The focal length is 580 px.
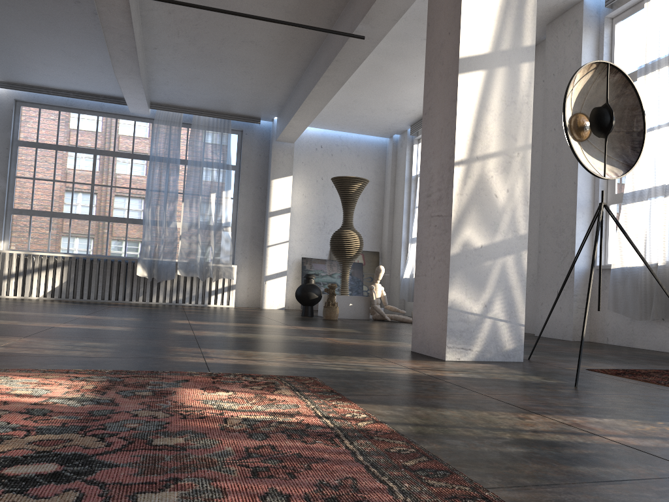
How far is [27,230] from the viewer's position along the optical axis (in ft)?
35.9

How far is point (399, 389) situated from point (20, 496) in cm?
166

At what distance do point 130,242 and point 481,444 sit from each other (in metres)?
11.1

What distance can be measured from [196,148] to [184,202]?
1124mm

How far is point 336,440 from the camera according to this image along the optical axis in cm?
155

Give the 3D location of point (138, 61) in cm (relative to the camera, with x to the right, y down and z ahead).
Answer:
(-308, -283, 809)

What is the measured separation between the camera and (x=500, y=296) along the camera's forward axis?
12.8 ft

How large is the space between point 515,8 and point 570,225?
10.8 feet

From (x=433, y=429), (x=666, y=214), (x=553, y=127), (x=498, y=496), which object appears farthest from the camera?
(x=553, y=127)

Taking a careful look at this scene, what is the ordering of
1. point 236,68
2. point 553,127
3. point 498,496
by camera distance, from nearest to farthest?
1. point 498,496
2. point 553,127
3. point 236,68

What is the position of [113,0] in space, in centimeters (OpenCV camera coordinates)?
(-272, -290, 639)

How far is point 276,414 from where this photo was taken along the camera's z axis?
5.95 feet

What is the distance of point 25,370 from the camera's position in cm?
231

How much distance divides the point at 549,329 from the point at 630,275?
1.36 metres

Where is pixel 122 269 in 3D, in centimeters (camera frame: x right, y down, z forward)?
(-456, 11, 1114)

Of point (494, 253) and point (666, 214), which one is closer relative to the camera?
point (494, 253)

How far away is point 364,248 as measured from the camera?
13.0 metres

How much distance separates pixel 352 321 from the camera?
850 centimetres

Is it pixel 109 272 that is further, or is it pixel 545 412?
pixel 109 272

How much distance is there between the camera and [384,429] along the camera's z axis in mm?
1737

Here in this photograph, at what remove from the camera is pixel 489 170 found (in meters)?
3.92

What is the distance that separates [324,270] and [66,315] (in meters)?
6.68
